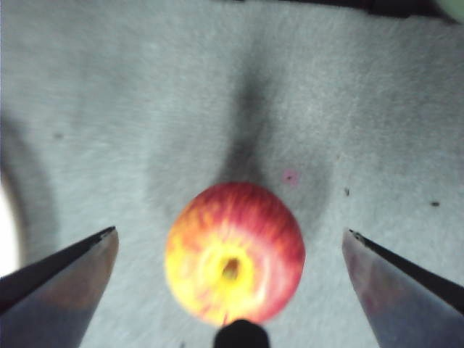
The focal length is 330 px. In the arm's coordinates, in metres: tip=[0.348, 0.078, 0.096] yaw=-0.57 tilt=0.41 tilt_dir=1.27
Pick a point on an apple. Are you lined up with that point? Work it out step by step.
Apple: pixel (233, 254)
Going straight down, the gripper lands at: (241, 229)
Error right in the image ≈ -0.004 m
Error up in the image ≈ -0.012 m
Image right, in the arm's axes = (cos(yaw), sin(yaw)) = (cos(-0.57), sin(-0.57)) = (0.842, -0.540)
Image up, in the arm's axes = (-sin(yaw), cos(yaw)) = (0.540, 0.842)
Move = error right · image right + error up · image up = -0.004 · (0.842, -0.540) + (-0.012) · (0.540, 0.842) = (-0.010, -0.008) m
Goal = tip + move = (0.348, 0.078) + (-0.010, -0.008) = (0.338, 0.070) m
Length of the move = √((-0.010)² + (-0.008)²) = 0.013 m
Lined up (within 0.02 m)? 0.013 < 0.02, so yes
